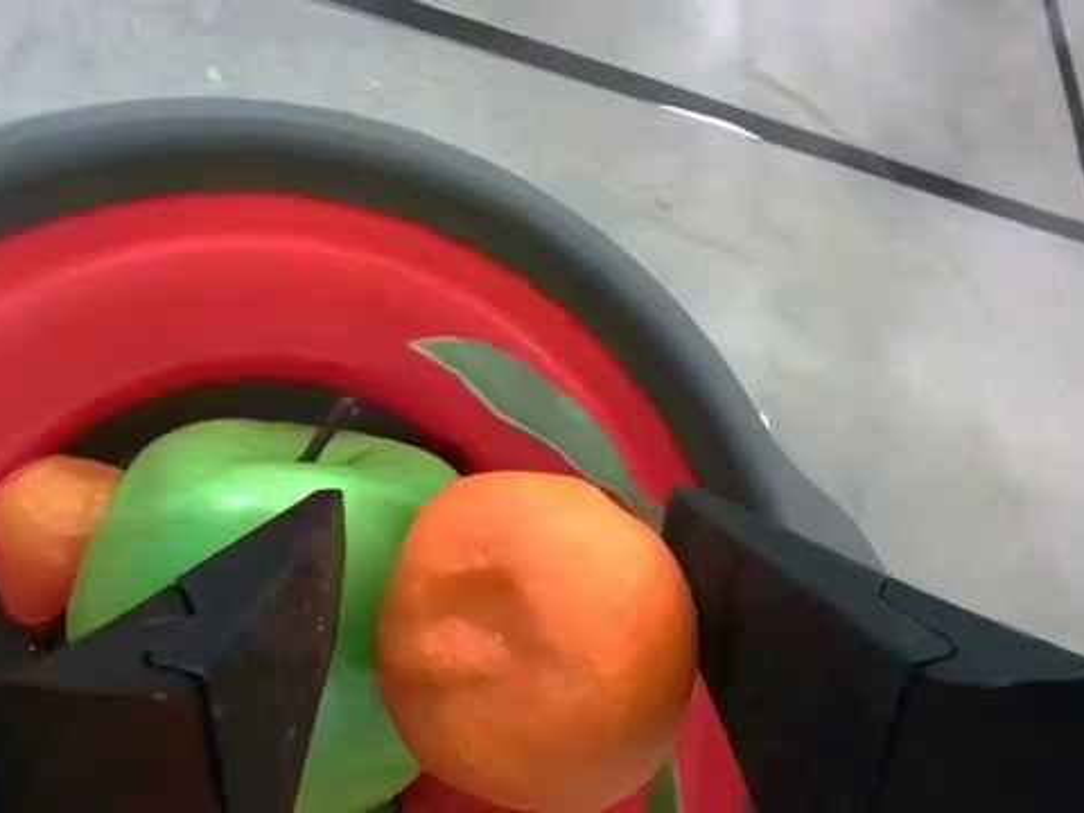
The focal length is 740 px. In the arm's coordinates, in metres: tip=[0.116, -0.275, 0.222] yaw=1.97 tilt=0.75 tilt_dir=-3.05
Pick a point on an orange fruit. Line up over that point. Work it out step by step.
Orange fruit: pixel (538, 617)
Where the gripper would land: (524, 527)
Error right in the image ≈ -0.004 m
Error up in the image ≈ -0.015 m
Image right, in the arm's axes = (cos(yaw), sin(yaw)) = (cos(1.97), sin(1.97)) = (-0.389, 0.921)
Image up, in the arm's axes = (-sin(yaw), cos(yaw)) = (-0.921, -0.389)
Move = error right × image right + error up × image up = -0.004 × (-0.389, 0.921) + (-0.015) × (-0.921, -0.389) = (0.015, 0.002) m
Target = tip + move = (0.116, -0.275) + (0.015, 0.002) = (0.131, -0.273) m
Distance to move = √(0.015² + 0.002²) = 0.015 m
Lined up before the move (within 0.02 m)? 0.015 < 0.02, so yes
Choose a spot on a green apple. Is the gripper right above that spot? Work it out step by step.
Green apple: pixel (217, 475)
Where the gripper would land: (524, 527)
Error right in the image ≈ -0.045 m
Error up in the image ≈ 0.010 m
Image right, in the arm's axes = (cos(yaw), sin(yaw)) = (cos(1.97), sin(1.97)) = (-0.389, 0.921)
Image up, in the arm's axes = (-sin(yaw), cos(yaw)) = (-0.921, -0.389)
Move = error right × image right + error up × image up = -0.045 × (-0.389, 0.921) + 0.010 × (-0.921, -0.389) = (0.008, -0.045) m
Target = tip + move = (0.116, -0.275) + (0.008, -0.045) = (0.124, -0.320) m
Distance to move = √(0.008² + (-0.045)²) = 0.046 m
Lined up (within 0.02 m)? 0.046 ≥ 0.02, so no
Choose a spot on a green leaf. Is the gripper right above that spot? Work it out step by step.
Green leaf: pixel (518, 394)
Where the gripper would land: (524, 527)
Error right in the image ≈ 0.017 m
Error up in the image ≈ 0.038 m
Image right, in the arm's axes = (cos(yaw), sin(yaw)) = (cos(1.97), sin(1.97)) = (-0.389, 0.921)
Image up, in the arm's axes = (-sin(yaw), cos(yaw)) = (-0.921, -0.389)
Move = error right × image right + error up × image up = 0.017 × (-0.389, 0.921) + 0.038 × (-0.921, -0.389) = (-0.042, 0.001) m
Target = tip + move = (0.116, -0.275) + (-0.042, 0.001) = (0.074, -0.274) m
Distance to move = √((-0.042)² + 0.001²) = 0.042 m
Lined up (within 0.02 m)? 0.042 ≥ 0.02, so no
